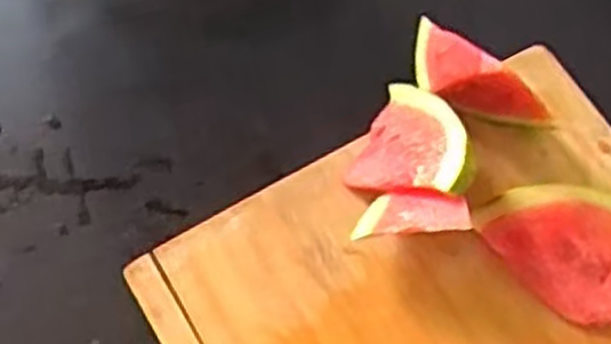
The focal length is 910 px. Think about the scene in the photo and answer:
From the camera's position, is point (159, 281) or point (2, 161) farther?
point (2, 161)

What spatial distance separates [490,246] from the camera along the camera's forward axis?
523 mm

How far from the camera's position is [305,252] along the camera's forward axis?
0.535 meters

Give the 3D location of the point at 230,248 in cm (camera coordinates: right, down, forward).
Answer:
(-4.4, 4.5, 53.7)

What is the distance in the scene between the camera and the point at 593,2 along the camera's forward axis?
0.829 metres

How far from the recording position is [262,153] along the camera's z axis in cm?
56.9

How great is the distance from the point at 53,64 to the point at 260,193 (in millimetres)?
186

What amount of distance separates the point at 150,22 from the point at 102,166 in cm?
11.4

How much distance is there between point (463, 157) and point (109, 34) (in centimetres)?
27.0

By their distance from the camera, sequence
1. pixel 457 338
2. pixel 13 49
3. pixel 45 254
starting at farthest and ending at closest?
pixel 13 49
pixel 45 254
pixel 457 338

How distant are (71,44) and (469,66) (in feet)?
0.900

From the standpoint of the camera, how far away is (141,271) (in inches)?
20.99

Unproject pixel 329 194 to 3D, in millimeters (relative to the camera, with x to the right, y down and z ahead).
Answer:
(14, 14, 548)

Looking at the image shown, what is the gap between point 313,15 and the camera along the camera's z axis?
62.6 centimetres

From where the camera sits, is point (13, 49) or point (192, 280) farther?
point (13, 49)

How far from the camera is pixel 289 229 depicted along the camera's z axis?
1.773 ft

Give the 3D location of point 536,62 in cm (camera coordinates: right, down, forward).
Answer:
(14.4, -6.8, 57.7)

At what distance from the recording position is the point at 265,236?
539 mm

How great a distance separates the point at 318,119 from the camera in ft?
1.867

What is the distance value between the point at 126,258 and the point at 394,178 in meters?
0.169

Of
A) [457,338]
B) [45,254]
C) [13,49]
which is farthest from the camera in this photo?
[13,49]

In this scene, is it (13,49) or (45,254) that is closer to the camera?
(45,254)

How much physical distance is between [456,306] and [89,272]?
0.217 meters
